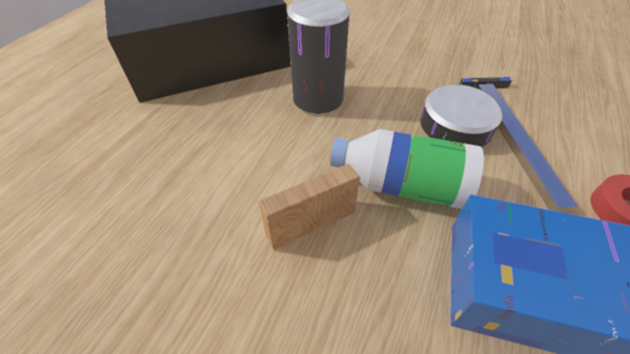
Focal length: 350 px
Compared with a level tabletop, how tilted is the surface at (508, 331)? approximately 90°
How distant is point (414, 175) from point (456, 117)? approximately 0.116 m
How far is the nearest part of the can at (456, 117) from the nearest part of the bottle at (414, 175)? approximately 0.034 m
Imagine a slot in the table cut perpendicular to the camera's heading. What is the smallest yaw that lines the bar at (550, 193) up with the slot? approximately 85°
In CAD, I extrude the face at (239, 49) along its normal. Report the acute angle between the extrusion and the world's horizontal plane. approximately 0°
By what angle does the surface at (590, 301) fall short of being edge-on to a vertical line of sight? approximately 90°
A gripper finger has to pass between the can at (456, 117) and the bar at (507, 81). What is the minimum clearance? approximately 0.039 m
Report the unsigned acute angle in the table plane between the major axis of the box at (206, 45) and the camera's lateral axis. approximately 23°
